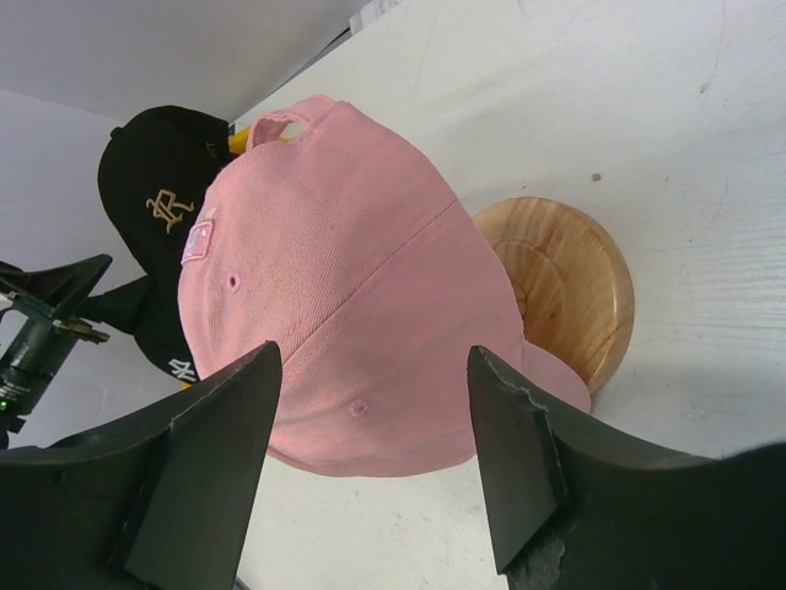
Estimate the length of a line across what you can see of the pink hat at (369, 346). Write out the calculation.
Real size ≈ 16.1 cm
Edge pixels: (240, 157), (450, 465)
Apparent size = √((450 - 240)² + (465 - 157)²) = 373 px
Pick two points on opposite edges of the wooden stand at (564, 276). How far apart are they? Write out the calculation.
Real size ≈ 12.8 cm
Edge pixels: (530, 198), (609, 377)
Apparent size = √((609 - 530)² + (377 - 198)²) = 196 px
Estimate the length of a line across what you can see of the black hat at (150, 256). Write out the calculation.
Real size ≈ 29.5 cm
Edge pixels: (137, 342), (174, 106)
Apparent size = √((174 - 137)² + (342 - 106)²) = 239 px
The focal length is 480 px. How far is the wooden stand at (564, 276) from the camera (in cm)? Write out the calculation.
Depth = focal length × real size / apparent size = 480 × 12.8 / 196 = 31.3 cm
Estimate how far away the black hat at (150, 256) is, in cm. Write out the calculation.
Depth = focal length × real size / apparent size = 480 × 29.5 / 239 = 59.2 cm
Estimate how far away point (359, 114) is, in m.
0.20
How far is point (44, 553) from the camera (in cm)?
5.4
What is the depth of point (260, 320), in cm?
17.7
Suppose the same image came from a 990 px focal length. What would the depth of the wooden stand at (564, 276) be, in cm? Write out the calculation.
Depth = focal length × real size / apparent size = 990 × 12.8 / 196 = 64.7 cm
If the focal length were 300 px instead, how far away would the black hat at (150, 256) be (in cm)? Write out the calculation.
Depth = focal length × real size / apparent size = 300 × 29.5 / 239 = 37.0 cm
